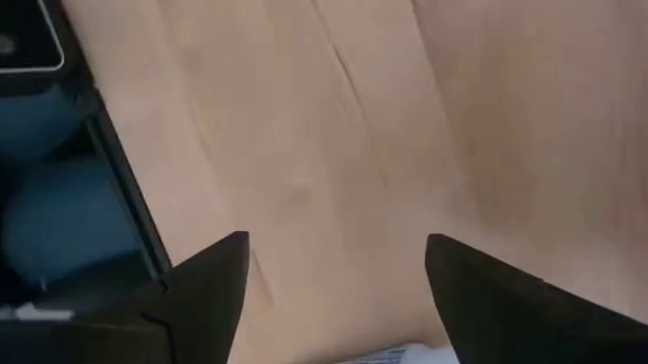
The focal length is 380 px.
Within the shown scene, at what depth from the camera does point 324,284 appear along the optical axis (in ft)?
0.51

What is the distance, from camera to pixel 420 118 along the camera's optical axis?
0.390 ft

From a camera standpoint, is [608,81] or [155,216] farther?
[155,216]

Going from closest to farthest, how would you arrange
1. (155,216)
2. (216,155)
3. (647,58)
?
(647,58), (216,155), (155,216)

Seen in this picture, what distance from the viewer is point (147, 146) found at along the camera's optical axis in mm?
173

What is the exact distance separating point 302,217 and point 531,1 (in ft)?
0.33

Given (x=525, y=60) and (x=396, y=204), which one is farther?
(x=396, y=204)

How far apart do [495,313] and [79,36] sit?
20.0 cm

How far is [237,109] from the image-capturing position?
0.480 feet

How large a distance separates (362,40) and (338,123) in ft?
0.09

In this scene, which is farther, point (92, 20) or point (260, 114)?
point (92, 20)

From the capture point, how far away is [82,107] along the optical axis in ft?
0.59

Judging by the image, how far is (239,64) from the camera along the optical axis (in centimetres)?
14.0

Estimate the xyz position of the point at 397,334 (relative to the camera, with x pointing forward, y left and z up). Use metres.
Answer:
(0.146, -0.028, -0.058)

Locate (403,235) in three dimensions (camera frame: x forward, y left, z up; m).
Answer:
(0.133, -0.027, -0.018)

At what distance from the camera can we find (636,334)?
0.06 metres

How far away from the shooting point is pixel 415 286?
137 millimetres

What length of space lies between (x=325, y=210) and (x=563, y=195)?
76mm

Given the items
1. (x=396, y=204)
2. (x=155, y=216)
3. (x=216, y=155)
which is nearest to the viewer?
(x=396, y=204)

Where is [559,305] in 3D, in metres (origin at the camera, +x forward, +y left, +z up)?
(0.066, -0.040, -0.021)

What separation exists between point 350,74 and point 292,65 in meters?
0.02

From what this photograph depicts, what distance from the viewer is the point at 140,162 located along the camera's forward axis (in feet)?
0.59

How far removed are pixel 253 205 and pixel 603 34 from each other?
12.5cm
